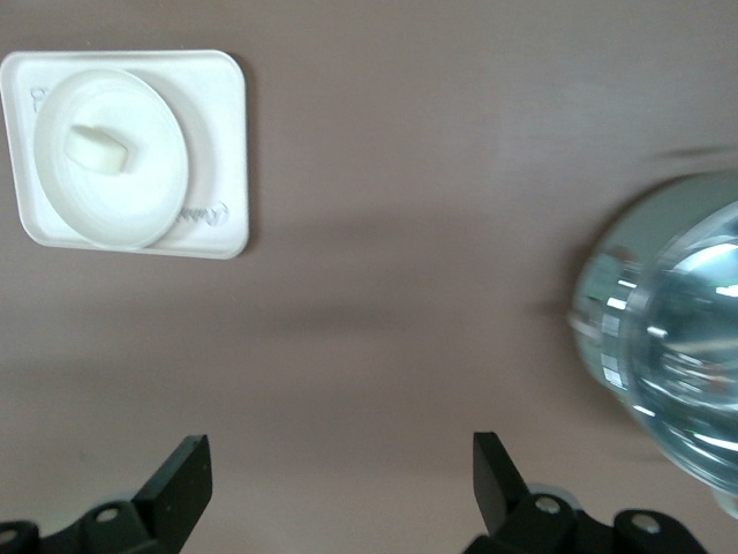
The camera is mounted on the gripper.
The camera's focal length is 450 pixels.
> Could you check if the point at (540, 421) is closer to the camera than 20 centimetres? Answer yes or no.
no
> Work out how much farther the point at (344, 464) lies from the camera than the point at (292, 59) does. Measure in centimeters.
10.0 centimetres
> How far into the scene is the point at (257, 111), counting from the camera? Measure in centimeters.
47.9 centimetres
